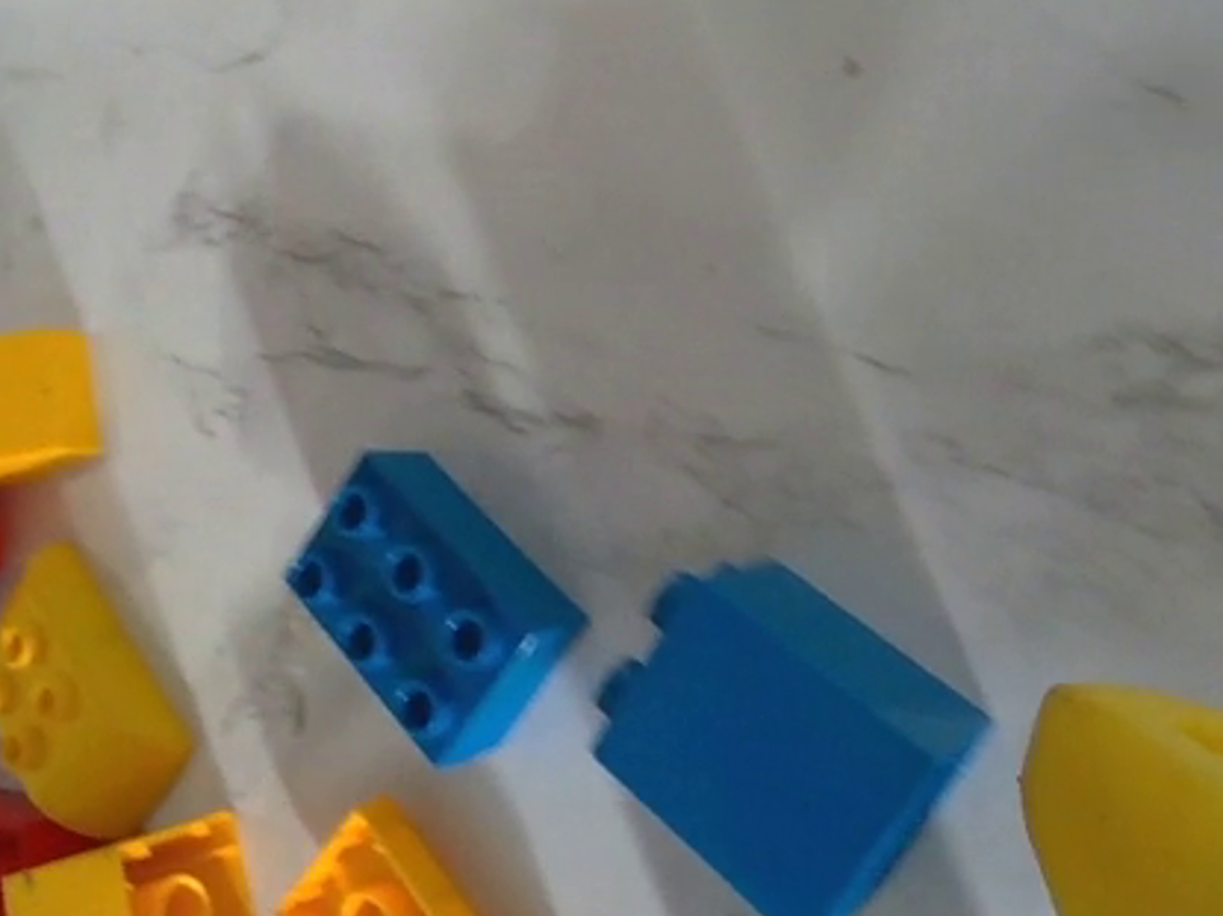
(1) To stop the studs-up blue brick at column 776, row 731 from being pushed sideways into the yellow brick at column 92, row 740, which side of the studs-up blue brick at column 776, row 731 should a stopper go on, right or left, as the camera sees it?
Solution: Left.
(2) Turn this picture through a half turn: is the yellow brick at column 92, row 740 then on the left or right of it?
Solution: Right.
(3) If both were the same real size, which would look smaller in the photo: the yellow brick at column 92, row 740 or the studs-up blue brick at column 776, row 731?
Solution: The yellow brick.
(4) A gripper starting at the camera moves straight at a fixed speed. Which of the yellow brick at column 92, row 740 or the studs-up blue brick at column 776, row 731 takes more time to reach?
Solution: The yellow brick.
